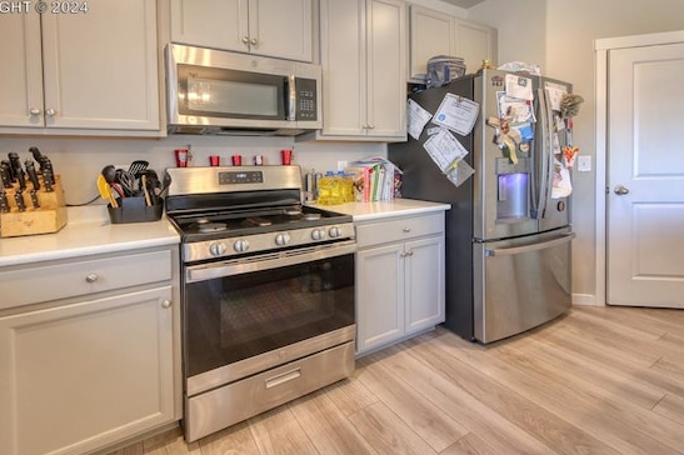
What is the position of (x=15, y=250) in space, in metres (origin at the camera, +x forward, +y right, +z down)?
(1.27, -1.10, 0.08)

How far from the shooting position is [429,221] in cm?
245

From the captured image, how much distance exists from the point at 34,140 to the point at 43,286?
36.3 inches

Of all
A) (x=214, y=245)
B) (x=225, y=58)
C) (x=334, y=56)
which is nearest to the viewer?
(x=214, y=245)

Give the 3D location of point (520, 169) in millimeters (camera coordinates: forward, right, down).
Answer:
(2472, 1134, -368)

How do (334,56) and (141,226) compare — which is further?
(334,56)

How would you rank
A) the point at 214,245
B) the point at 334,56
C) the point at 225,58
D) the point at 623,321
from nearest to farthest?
the point at 214,245
the point at 225,58
the point at 334,56
the point at 623,321

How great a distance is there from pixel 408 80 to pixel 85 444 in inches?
105

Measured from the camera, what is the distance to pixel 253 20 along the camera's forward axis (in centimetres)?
203

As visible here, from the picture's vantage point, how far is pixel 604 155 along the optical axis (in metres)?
3.01

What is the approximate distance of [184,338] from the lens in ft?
5.06

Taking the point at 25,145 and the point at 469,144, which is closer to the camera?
the point at 25,145

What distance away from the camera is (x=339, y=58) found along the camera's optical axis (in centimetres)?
237

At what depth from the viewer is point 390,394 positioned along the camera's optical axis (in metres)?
1.93

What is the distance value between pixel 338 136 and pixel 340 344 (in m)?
1.24

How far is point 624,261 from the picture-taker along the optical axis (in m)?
3.03

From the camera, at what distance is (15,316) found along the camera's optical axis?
1.24 m

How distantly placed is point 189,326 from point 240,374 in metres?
0.32

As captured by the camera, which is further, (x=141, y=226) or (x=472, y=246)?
(x=472, y=246)

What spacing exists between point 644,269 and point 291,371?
2862mm

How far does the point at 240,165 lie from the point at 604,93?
2.76 meters

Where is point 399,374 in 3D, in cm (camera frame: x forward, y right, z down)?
(212, 32, 82)

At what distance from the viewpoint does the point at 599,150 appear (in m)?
3.01
